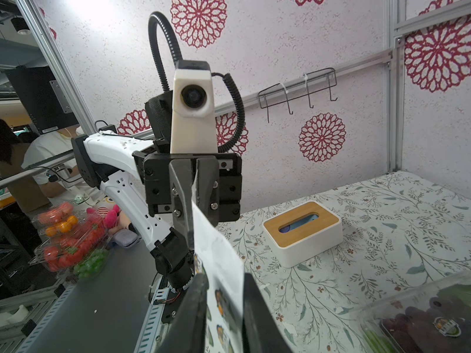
Is the sticker at <448, 327> positioned to the left or right of the gripper in this frame? Answer: Right.
What up/down adjustment of the end effector, in its own frame, centers it on the sticker at <448, 327>? Answer: Down: 7.2 inches.
Range to the sticker at <448, 327>? Answer: 9.6 inches.
